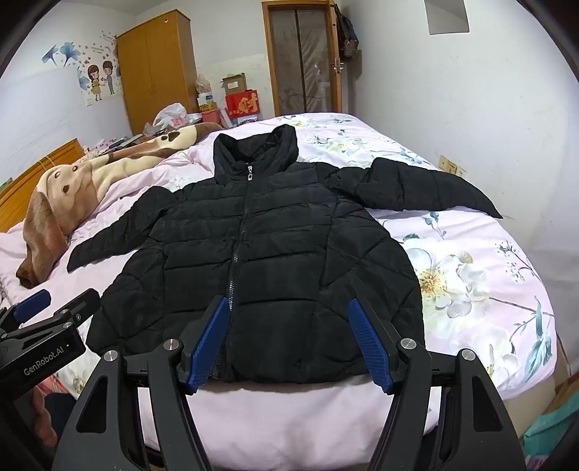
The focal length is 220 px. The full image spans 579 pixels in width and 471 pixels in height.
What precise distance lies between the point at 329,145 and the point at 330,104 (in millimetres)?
2724

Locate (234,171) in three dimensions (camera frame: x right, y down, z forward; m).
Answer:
(-0.153, -0.203, 0.596)

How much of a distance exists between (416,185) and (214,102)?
274.5 cm

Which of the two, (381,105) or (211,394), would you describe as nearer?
(211,394)

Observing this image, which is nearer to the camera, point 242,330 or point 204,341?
point 204,341

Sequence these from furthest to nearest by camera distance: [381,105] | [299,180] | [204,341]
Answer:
[381,105], [299,180], [204,341]

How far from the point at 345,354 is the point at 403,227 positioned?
10.89 inches

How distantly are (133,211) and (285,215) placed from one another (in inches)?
17.10

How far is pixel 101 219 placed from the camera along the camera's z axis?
600 millimetres

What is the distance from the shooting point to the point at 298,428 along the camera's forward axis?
0.17 metres

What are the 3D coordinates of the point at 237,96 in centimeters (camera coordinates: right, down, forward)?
(-62.2, -179.3, 224.7)

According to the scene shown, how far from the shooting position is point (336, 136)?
0.80 metres

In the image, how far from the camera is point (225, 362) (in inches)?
8.26

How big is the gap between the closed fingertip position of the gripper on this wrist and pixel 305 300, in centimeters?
14.6

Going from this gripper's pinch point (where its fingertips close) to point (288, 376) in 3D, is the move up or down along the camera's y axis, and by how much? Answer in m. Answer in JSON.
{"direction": "down", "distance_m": 0.098}

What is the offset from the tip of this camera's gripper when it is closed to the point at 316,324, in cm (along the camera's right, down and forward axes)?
(3.1, 5.6, 11.2)

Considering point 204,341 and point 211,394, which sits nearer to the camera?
point 204,341

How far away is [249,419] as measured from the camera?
180 mm

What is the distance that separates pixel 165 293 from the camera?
31.5 cm

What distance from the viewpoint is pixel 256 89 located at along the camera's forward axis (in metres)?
2.33

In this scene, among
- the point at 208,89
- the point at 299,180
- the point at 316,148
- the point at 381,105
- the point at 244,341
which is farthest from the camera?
the point at 208,89

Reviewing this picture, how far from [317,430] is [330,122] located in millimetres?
1182

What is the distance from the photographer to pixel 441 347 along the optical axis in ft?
0.64

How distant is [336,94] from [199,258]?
2.39 metres

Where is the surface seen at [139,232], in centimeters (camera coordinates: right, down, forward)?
(-36.6, -2.8, 45.8)

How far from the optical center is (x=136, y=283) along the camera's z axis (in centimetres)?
31.5

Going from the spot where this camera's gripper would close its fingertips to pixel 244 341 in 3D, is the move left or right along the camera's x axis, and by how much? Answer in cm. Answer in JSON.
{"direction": "left", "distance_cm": 5.1}
